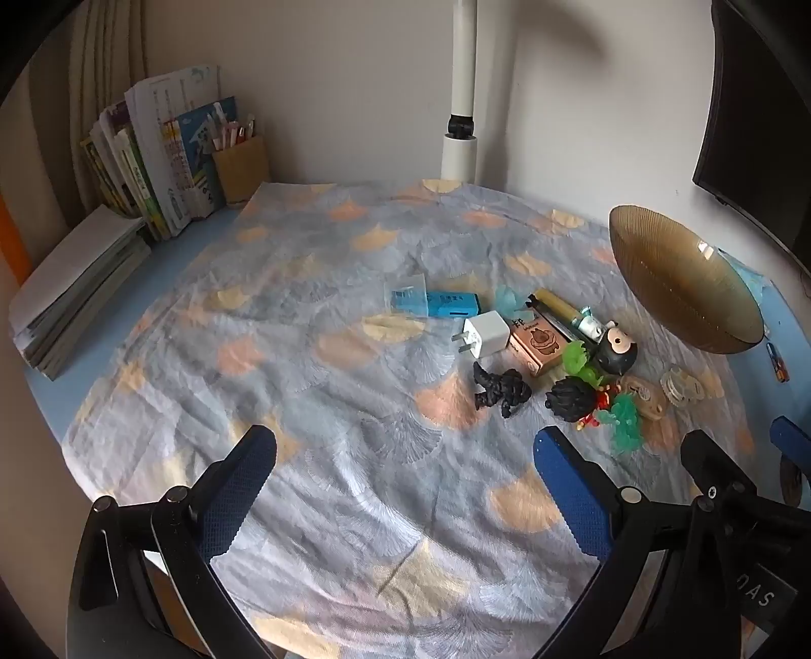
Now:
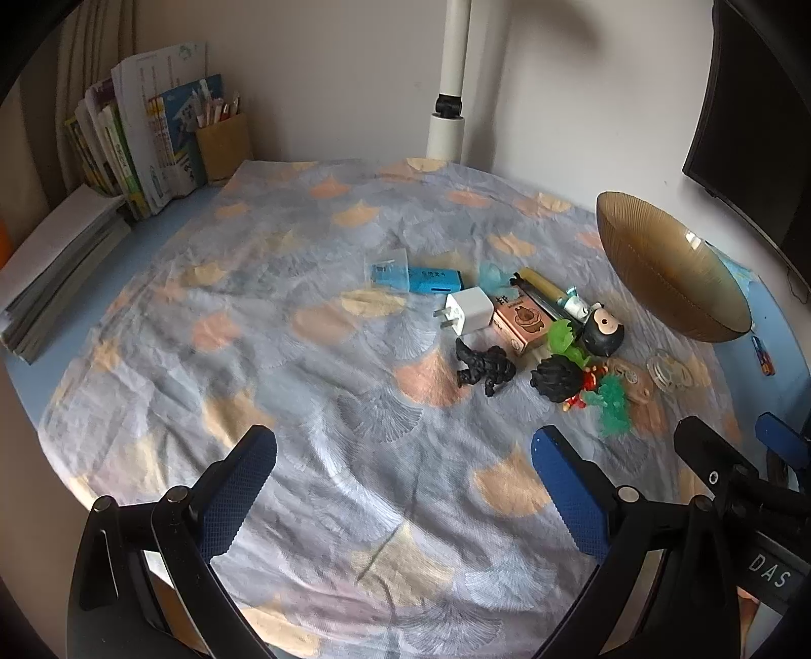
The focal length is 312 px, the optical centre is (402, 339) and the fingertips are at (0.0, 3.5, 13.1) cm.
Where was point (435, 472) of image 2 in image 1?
[453, 491]
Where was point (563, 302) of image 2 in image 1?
[577, 322]
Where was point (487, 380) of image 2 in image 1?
[504, 403]
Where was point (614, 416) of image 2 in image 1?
[626, 434]
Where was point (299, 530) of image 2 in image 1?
[323, 546]
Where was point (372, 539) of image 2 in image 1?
[393, 554]
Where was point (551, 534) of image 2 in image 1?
[563, 549]
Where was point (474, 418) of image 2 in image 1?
[491, 439]
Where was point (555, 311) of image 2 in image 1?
[570, 332]
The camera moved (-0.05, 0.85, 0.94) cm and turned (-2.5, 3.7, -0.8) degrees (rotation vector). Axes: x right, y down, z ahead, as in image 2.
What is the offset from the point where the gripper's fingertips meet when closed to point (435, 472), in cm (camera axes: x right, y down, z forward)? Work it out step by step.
Same point in image 1: (453, 491)
Lens distortion: small
With the camera's turn undone = (453, 491) rotated by (2.5, -3.7, 0.8) degrees = (430, 474)
Disparity in x = 430 − 435 = -5 px, too small to triangulate
Depth by eye ≈ 17.4 cm
Right of the camera ≈ 2.0 cm
Down from the camera ≈ 8.0 cm
Offset = (right, down, depth) − fingertips = (2.0, 8.0, 17.4) − (0.0, 3.5, 13.1) = (2.0, 4.5, 4.3) cm
Between the fingers? no
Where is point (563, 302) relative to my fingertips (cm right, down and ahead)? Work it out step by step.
Same point in image 1: (577, 322)
Lens distortion: too large to triangulate
Depth by eye ≈ 24.5 cm
Right of the camera ≈ 14.1 cm
Down from the camera ≈ -3.1 cm
Offset = (right, down, depth) − fingertips = (14.1, -3.1, 24.5) − (0.0, 3.5, 13.1) = (14.1, -6.6, 11.4) cm
Between the fingers? no
